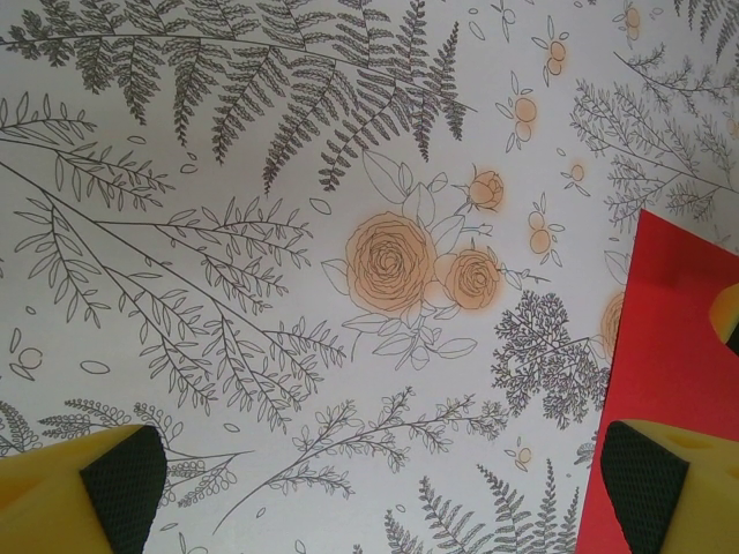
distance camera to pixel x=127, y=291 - 14.1 centimeters.
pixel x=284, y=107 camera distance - 16.0 centimeters.
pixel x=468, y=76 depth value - 19.3 centimeters.
